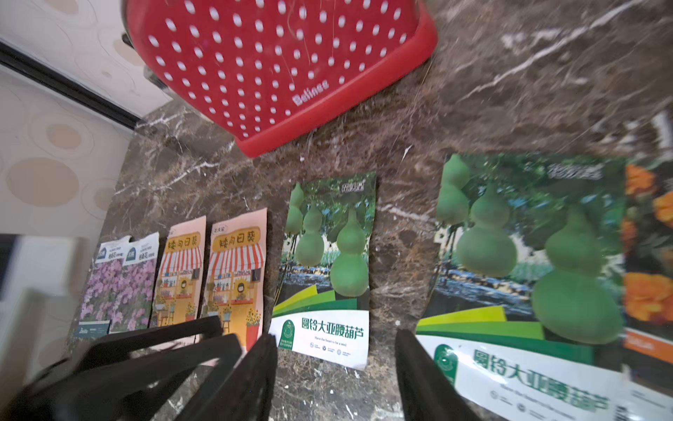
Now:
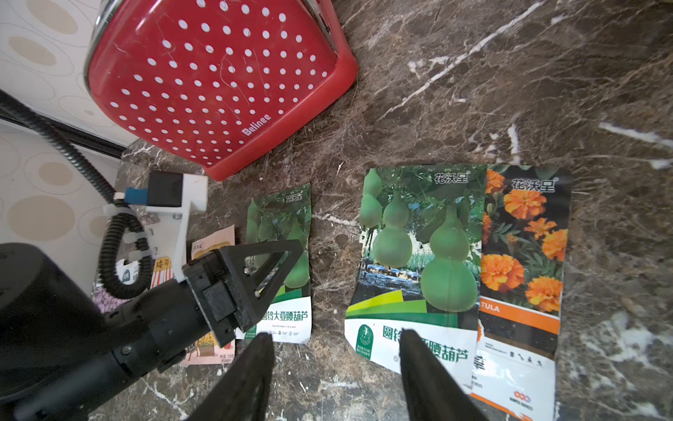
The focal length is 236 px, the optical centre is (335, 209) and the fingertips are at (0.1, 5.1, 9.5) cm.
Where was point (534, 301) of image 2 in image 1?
out of view
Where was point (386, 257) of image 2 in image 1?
[478, 263]
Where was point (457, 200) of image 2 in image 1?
[584, 199]
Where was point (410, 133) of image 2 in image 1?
[506, 117]
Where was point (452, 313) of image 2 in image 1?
[584, 344]
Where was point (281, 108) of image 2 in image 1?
[344, 76]
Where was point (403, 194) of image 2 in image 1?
[501, 187]
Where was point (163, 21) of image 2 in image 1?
out of view
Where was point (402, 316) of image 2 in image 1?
[505, 340]
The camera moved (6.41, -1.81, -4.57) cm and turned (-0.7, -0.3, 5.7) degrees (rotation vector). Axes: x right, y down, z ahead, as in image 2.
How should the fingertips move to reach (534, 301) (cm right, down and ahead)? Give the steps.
Match in image 1: out of view, so can't triangulate
Estimated depth ≈ 17.3 cm
Right of the camera ≈ 14.7 cm
Down from the camera ≈ 6.3 cm
Offset = (right, down, depth) - fingertips = (14.7, 6.3, 17.3) - (0.1, 5.1, 9.5) = (14.6, 1.2, 7.8) cm
If I closed now, would that point be between the fingertips? no
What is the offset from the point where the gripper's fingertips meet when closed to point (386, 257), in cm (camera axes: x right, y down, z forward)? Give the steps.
Match in image 1: (478, 263)
Lens distortion: small
Corrected for the turn = (478, 263) rotated by (0.7, 0.3, -5.7) degrees = (484, 246)
Shift in x = 484 - 386 = 98 px
Pixels from centre = 484 - 335 = 149 px
Depth = (focal length * move right - pixels from centre * move ahead) / shift = (236 * 6.41 - 149 * (-4.57)) / 98 = (1512.76 - (-680.93)) / 98 = 2193.69 / 98 = 22.4 cm
Right of the camera ≈ 4.9 cm
Down from the camera ≈ 4.2 cm
Offset = (right, down, depth) - fingertips = (4.9, 4.2, 22.4) - (0.1, 5.1, 9.5) = (4.8, -0.9, 12.9) cm
If I closed now, would that point be between the fingertips? no
